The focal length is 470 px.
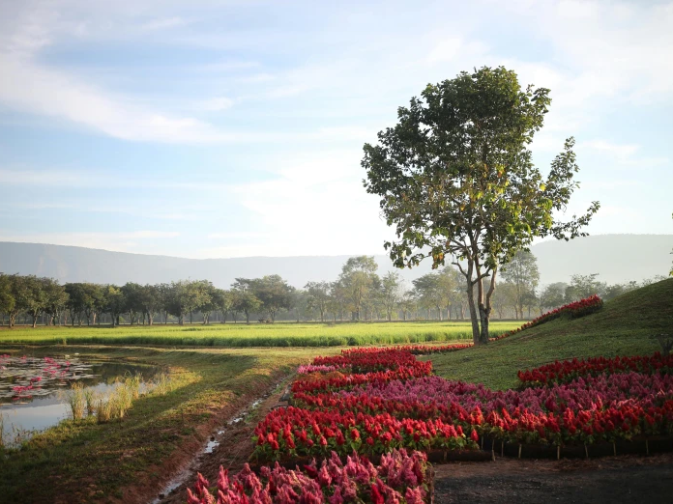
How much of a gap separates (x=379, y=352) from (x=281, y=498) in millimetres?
15155

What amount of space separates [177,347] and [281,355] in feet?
47.3

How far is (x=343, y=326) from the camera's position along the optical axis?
59.7 m

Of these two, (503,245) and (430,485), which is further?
(503,245)

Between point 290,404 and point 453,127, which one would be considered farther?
point 453,127

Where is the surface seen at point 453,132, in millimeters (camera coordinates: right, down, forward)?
(5860, -6004, 23549)

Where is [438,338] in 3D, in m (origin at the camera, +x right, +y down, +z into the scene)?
(8.14, 6.90, 37.34)

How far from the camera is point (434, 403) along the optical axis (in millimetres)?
9240

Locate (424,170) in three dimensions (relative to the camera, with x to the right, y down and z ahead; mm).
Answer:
(4663, -4305, 24670)

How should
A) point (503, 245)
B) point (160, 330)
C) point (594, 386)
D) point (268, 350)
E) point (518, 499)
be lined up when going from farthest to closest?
point (160, 330)
point (268, 350)
point (503, 245)
point (594, 386)
point (518, 499)

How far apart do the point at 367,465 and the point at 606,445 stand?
12.3 ft

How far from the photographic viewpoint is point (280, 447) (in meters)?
7.28

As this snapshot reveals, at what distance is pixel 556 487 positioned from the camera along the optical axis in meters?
5.73

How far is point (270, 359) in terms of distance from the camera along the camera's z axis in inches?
921

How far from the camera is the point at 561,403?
8387mm

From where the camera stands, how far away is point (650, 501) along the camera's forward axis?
5.11 metres

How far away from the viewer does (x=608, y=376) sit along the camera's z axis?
1054 cm

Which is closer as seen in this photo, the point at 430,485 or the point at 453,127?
the point at 430,485

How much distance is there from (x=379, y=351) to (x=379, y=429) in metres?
13.4

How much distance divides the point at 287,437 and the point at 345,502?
2.51 meters

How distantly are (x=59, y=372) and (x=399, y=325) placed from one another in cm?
4469

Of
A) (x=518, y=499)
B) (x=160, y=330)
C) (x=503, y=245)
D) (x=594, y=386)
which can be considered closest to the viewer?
(x=518, y=499)

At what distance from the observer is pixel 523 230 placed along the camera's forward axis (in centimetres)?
2090
